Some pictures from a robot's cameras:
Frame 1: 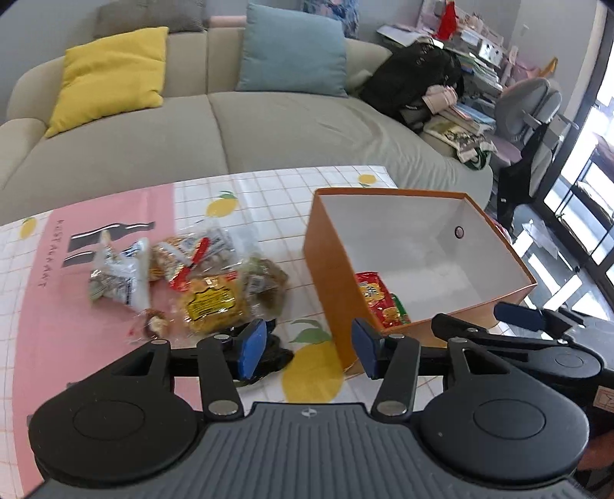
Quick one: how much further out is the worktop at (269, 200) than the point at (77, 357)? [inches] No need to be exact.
11 inches
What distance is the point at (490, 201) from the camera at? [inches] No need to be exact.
50 inches
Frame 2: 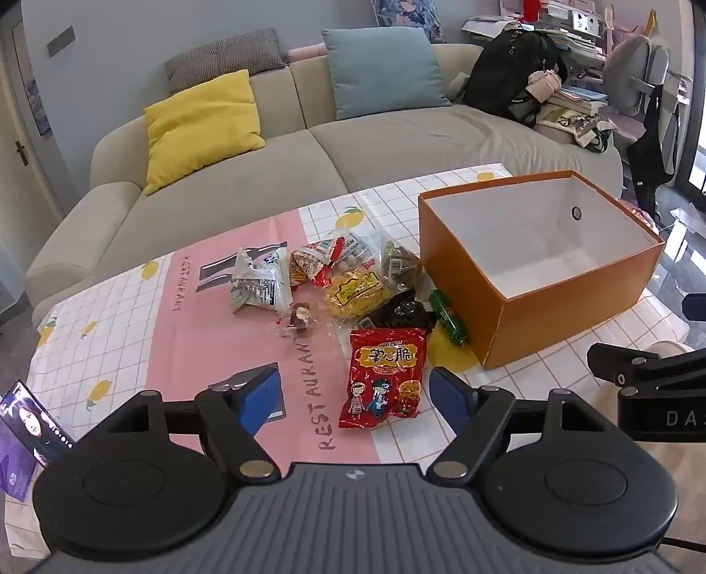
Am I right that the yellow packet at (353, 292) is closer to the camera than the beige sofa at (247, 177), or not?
yes
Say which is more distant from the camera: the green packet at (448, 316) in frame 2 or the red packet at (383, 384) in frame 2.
the green packet
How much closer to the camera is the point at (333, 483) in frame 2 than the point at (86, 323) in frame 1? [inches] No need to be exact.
10 inches
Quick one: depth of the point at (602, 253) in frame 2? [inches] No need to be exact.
17 inches
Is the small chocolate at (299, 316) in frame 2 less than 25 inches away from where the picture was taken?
yes
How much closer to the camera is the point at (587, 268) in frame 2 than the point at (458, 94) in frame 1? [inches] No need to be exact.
23 inches
